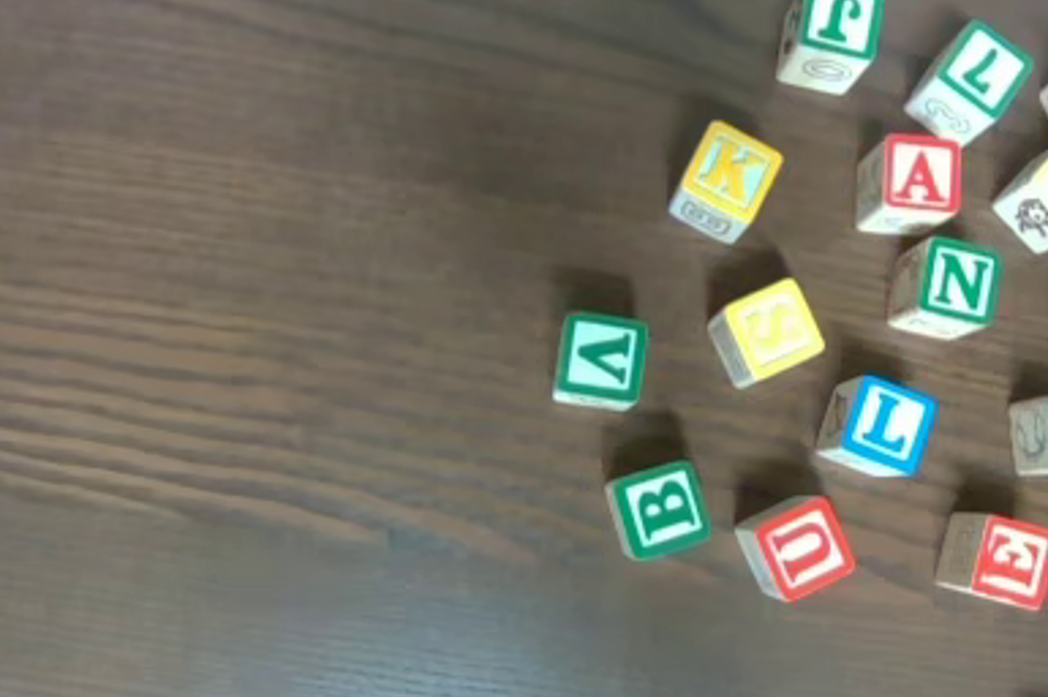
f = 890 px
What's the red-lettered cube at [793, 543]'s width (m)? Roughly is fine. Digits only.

0.04

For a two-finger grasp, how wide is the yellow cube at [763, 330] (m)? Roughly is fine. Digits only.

0.04

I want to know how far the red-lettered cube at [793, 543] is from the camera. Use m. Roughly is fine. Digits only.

0.32

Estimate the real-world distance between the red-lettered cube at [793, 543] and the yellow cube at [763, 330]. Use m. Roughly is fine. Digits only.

0.08

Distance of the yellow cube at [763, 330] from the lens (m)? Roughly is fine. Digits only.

0.33

